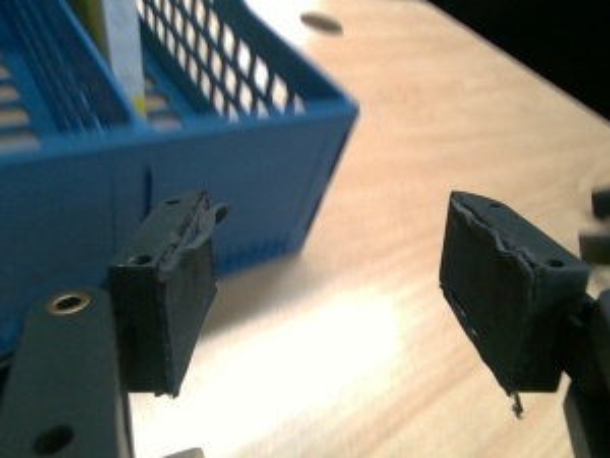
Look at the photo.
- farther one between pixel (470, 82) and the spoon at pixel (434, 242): spoon not visible
- foreground pick, the blue rack at pixel (74, 190) vs pixel (474, 55): blue rack at pixel (74, 190)
